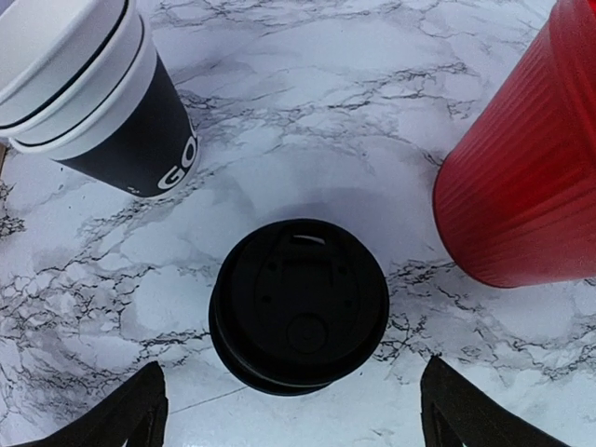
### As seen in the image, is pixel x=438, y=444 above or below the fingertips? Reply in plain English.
Pixel x=438, y=444 appears below the fingertips in the image.

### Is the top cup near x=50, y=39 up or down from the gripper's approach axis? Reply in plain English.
To aim directly at the top cup near x=50, y=39, the end effector must shift, in its own frame, up.

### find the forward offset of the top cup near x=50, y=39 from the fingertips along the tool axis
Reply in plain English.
In the pointing direction, the distance still to close between the jaws and the top cup near x=50, y=39 is 28 mm.

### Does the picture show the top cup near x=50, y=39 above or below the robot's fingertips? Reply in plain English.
The top cup near x=50, y=39 appears above the robot's fingertips in the picture.

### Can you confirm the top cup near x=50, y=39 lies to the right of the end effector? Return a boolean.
False

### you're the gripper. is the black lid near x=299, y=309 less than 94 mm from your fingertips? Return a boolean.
True

